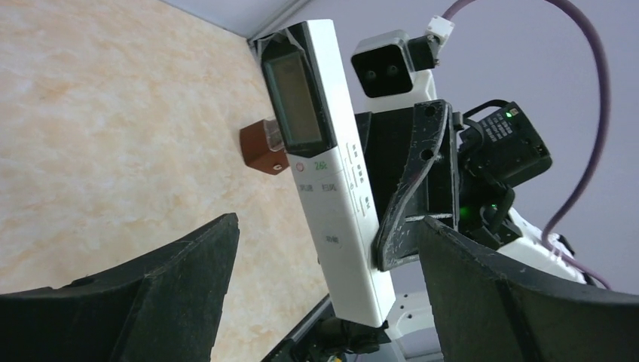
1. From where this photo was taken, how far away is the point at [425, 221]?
about 5.4 inches
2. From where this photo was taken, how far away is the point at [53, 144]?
about 15.0 inches
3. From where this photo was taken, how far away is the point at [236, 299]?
about 20.1 inches
